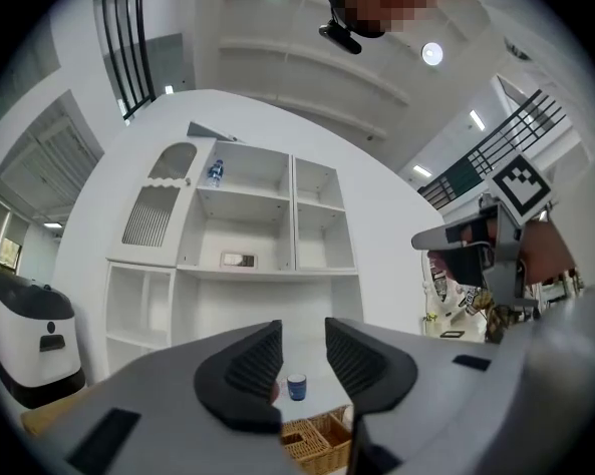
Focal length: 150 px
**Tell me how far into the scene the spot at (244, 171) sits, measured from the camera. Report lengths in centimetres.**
roughly 86.8 centimetres

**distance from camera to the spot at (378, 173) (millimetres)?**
roughly 1503 millimetres

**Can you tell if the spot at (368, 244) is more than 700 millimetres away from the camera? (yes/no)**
yes

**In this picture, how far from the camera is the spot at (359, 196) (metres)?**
roughly 1.210 metres

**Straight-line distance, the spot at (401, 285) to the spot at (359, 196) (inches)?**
roughly 31.2 inches

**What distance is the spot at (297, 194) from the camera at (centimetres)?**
roughly 101.3 centimetres

